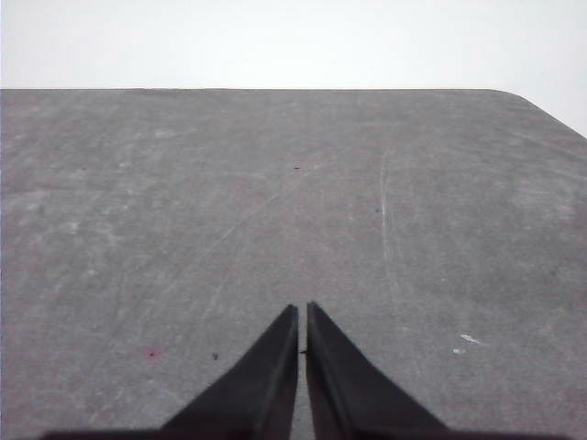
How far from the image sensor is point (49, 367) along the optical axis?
23.9cm

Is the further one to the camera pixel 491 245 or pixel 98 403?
pixel 491 245

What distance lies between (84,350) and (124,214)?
0.491ft

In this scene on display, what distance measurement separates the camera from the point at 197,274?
0.307m

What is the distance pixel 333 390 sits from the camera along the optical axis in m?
0.078

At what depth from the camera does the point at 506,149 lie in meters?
0.506

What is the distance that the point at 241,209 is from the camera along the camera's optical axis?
1.252 ft

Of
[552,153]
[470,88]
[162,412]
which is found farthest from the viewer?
[470,88]

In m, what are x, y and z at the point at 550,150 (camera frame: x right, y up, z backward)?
(0.302, 0.083, -0.505)

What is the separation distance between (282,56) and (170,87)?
19.2 cm

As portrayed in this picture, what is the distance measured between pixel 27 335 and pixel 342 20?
0.584m

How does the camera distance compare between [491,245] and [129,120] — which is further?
[129,120]

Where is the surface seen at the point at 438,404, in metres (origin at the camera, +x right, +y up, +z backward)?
(0.074, -0.100, -0.224)

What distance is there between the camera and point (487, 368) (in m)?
0.244

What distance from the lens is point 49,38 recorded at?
2.091ft

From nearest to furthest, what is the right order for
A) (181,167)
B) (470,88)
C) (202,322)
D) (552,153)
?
(202,322) → (181,167) → (552,153) → (470,88)

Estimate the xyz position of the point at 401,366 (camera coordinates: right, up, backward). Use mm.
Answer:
(58, -86, -244)

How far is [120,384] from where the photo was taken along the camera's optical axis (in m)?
0.230

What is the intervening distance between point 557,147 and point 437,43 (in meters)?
0.259

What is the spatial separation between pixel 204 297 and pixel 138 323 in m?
0.044

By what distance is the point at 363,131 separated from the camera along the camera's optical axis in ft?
1.793

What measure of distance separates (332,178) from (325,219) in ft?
0.263

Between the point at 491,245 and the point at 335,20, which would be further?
the point at 335,20
